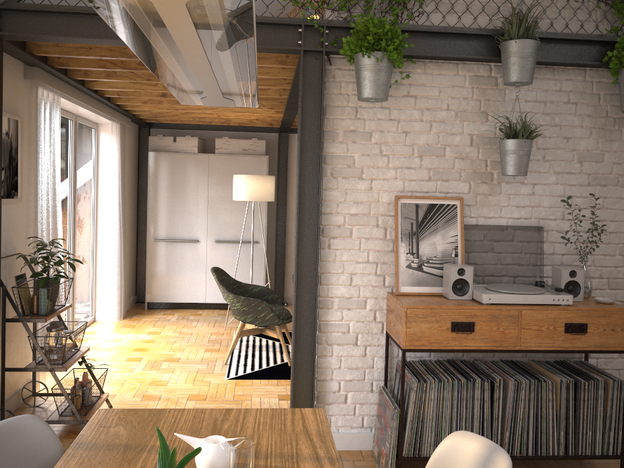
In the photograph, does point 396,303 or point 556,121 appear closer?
point 396,303

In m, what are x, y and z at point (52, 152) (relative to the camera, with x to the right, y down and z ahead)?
(-1.98, -0.62, 4.55)

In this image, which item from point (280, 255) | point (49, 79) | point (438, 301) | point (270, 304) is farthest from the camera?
point (280, 255)

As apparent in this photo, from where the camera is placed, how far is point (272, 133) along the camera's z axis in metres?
8.16

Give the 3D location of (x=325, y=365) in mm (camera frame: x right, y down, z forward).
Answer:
(81, 788, 3600)

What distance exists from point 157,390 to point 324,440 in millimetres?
3007

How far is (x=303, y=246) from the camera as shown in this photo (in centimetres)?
350

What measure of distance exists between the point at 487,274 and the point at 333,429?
1.31 meters

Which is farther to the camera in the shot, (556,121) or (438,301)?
(556,121)

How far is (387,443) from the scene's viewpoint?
10.6 ft

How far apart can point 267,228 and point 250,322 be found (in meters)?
3.04

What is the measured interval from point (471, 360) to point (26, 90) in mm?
3484

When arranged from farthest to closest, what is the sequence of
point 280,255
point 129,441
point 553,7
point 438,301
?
1. point 280,255
2. point 553,7
3. point 438,301
4. point 129,441

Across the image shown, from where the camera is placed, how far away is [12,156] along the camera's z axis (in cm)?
390

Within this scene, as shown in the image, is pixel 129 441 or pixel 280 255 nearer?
pixel 129 441

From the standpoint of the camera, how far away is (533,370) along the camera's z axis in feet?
11.3

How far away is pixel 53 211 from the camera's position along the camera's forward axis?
4.58 m

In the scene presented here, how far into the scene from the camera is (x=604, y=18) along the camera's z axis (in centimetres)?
360

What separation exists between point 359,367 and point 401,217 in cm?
94

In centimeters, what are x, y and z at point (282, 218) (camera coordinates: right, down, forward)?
(-40, -22, 817)

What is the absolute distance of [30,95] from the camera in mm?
4163

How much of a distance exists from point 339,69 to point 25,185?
2.36 metres

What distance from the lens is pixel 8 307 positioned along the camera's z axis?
3976 millimetres
